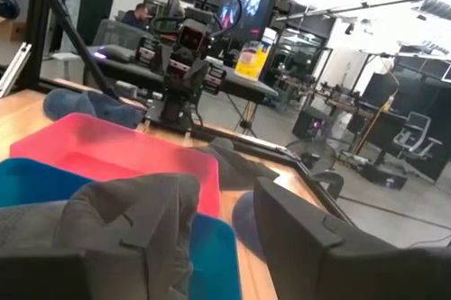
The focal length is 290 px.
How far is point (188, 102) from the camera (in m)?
0.764
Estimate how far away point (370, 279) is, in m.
0.048
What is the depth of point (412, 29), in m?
3.902
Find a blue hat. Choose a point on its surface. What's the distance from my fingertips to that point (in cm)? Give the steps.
Where the fingertips would meet: at (220, 188), depth ≈ 10.9 cm
Blue hat: at (64, 101), depth ≈ 62.1 cm
Ahead = object depth − fingertip depth = 62.1 − 10.9 = 51.2 cm
Right of the fingertips ≈ -28.2 cm
Down from the fingertips ≈ -9.9 cm
Distance = √(ahead² + right² + down²) = √(51.2² + (-28.2)² + (-9.9)²) = 59.3 cm
